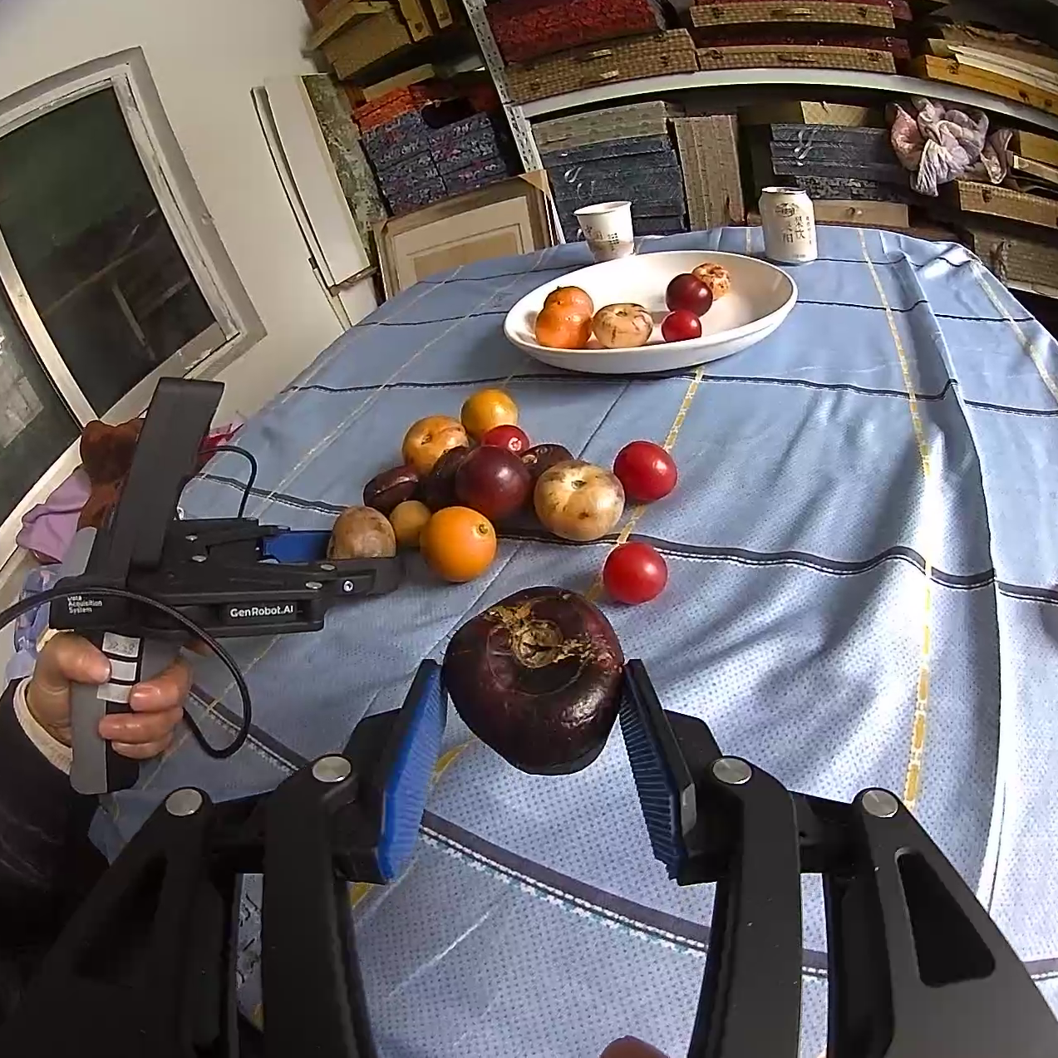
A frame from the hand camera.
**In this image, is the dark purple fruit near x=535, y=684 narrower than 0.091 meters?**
Yes

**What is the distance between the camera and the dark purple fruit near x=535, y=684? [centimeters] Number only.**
11.1

